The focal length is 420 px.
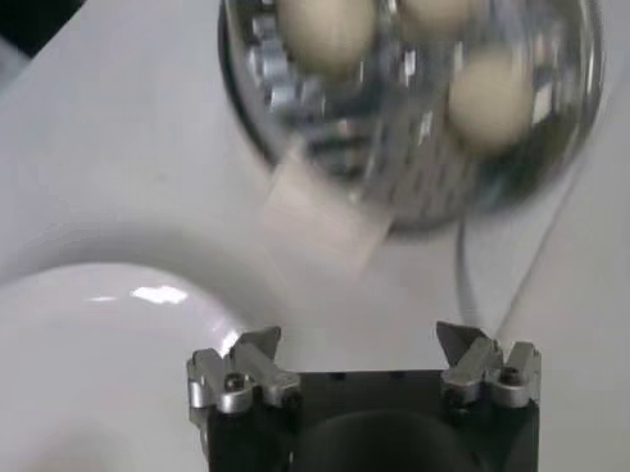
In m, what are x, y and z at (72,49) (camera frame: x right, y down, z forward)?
(-0.241, -0.186, 0.444)

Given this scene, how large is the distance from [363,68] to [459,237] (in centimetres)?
26.4

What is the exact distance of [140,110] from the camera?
0.453m

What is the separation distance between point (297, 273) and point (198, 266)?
0.105m

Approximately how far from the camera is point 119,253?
43.7cm

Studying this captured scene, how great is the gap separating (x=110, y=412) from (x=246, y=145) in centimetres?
30.1

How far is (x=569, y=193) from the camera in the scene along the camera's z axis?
0.571m

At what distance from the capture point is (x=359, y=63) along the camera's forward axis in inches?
13.81

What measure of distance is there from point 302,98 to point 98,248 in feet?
0.836

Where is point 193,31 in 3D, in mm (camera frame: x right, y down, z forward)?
(-131, -222, 472)

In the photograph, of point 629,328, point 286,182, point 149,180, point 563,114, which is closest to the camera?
point 286,182

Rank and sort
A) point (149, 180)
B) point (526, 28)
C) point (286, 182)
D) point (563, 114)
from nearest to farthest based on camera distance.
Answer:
point (286, 182) → point (563, 114) → point (526, 28) → point (149, 180)

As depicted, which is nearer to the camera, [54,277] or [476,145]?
[476,145]

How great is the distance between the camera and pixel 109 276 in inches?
16.15

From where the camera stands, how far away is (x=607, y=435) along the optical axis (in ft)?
1.775

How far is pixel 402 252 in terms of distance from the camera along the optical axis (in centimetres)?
50.5

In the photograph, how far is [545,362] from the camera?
532 mm

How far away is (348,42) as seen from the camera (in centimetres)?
31.9

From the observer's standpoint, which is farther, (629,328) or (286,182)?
(629,328)

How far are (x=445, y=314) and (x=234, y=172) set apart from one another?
302 millimetres

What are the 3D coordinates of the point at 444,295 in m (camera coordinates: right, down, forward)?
(0.161, 0.074, 0.511)

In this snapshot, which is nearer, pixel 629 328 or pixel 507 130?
pixel 507 130

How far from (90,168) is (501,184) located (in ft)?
1.279
